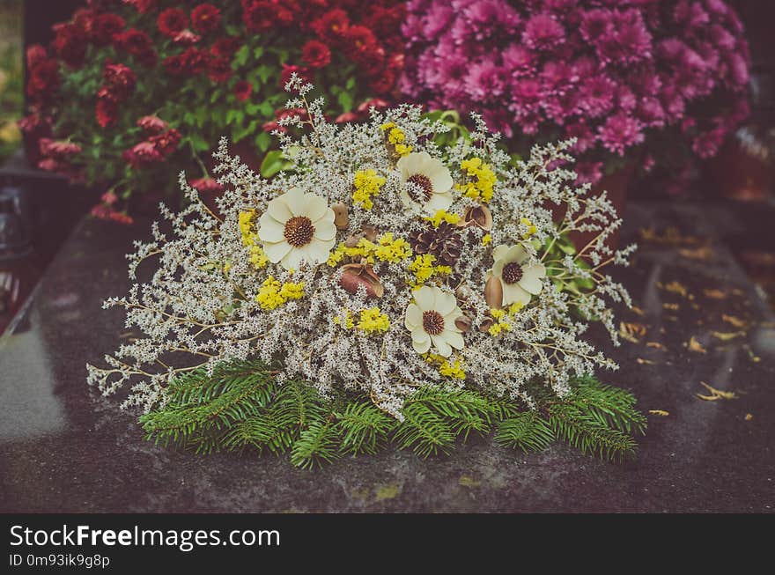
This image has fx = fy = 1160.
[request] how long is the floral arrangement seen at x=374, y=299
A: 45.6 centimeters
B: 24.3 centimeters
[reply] A
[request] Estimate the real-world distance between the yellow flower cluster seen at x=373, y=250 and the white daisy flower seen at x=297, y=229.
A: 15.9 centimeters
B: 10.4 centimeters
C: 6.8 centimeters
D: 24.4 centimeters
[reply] C
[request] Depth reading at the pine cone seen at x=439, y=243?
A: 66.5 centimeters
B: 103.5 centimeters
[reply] B
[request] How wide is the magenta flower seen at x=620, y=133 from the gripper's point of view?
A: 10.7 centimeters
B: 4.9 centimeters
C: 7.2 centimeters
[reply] B
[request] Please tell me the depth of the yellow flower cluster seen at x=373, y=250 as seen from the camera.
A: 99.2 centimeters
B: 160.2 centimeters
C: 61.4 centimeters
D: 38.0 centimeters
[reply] A
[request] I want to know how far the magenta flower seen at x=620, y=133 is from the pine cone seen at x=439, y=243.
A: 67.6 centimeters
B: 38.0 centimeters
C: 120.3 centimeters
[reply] B
